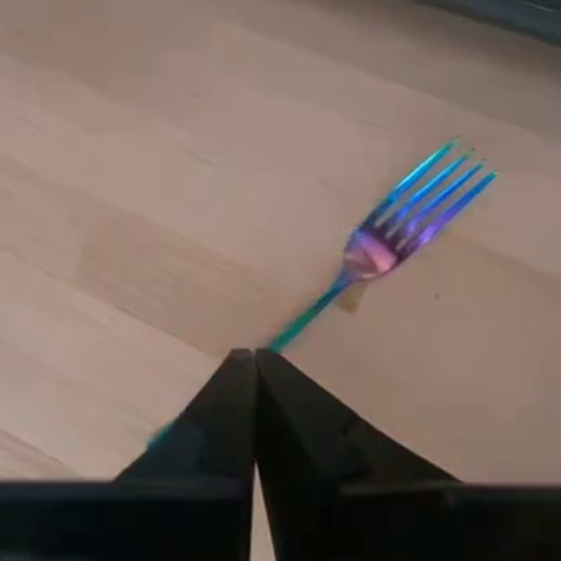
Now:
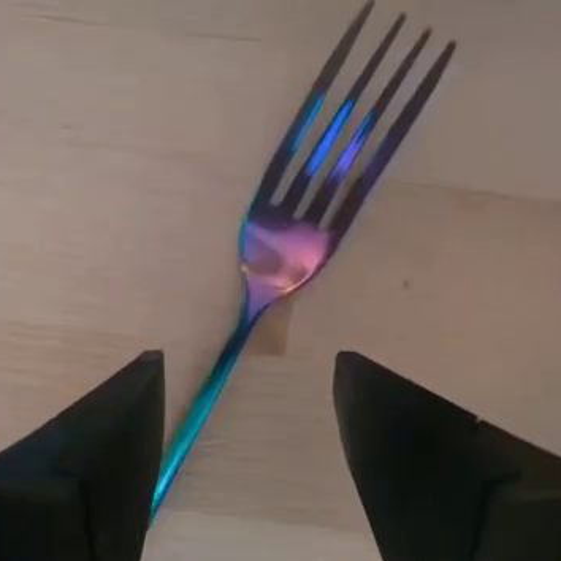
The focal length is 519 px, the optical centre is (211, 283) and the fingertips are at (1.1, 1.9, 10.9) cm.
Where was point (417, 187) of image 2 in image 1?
[463, 242]
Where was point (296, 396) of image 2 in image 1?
[353, 336]
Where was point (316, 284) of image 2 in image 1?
[384, 279]
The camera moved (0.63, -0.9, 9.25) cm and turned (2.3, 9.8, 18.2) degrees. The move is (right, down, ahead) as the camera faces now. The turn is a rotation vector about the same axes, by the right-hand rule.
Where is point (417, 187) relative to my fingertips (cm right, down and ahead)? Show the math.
Same point in image 1: (463, 242)
Lens distortion: small
With the camera's turn undone = (463, 242) rotated by (-2.3, -9.8, -18.2) degrees = (341, 206)
Shift in x = 341 - 417 = -76 px
Pixels from centre = 341 - 211 = 130 px
Depth = (focal length · move right - pixels from centre · move ahead) / shift = (519 · 0.63 - 130 · 9.25) / (-76) = (326.97 - 1202.5) / (-76) = -875.53 / (-76) = 11.5 cm
Right of the camera = (x - centre x) · depth / focal length = (417 - 211) · 11.5 / 519 = 4.6 cm
Down from the camera = (y - centre y) · depth / focal length = (187 - 283) · 11.5 / 519 = -2.1 cm
Offset = (right, down, depth) - fingertips = (4.6, -2.1, 11.5) - (1.1, 1.9, 10.9) = (3.5, -4.0, 0.6) cm
Would the fingertips close on that exact spot? no
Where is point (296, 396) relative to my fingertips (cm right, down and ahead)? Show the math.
Same point in image 1: (353, 336)
Lens distortion: small
With the camera's turn undone = (353, 336) rotated by (-2.3, -9.8, -18.2) degrees = (275, 323)
Shift in y = 323 - 396 = -73 px
Pixels from centre = 323 - 283 = 40 px
Depth = (focal length · move down - pixels from centre · move ahead) / shift = (519 · (-0.9) - 40 · 9.25) / (-73) = (-467.1 - 370) / (-73) = -837.1 / (-73) = 11.5 cm
Right of the camera = (x - centre x) · depth / focal length = (296 - 211) · 11.5 / 519 = 1.9 cm
Down from the camera = (y - centre y) · depth / focal length = (396 - 283) · 11.5 / 519 = 2.5 cm
Offset = (right, down, depth) - fingertips = (1.9, 2.5, 11.5) - (1.1, 1.9, 10.9) = (0.8, 0.6, 0.6) cm
Would the fingertips close on that exact spot? yes
